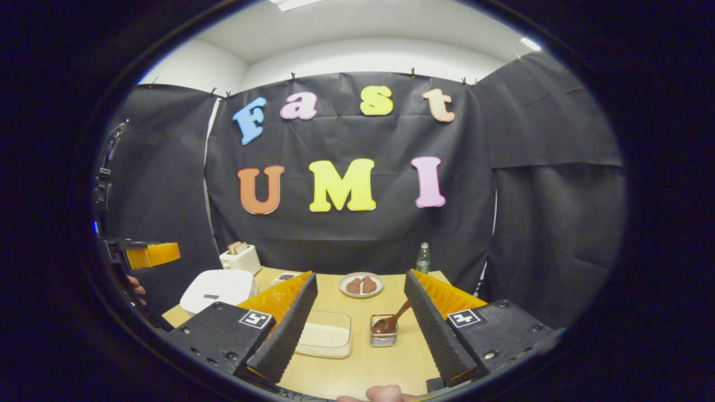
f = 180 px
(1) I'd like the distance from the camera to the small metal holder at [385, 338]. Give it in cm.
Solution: 32
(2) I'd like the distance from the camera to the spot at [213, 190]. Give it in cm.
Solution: 82
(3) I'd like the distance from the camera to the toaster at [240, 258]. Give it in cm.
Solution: 66
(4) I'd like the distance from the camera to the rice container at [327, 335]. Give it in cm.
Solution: 39
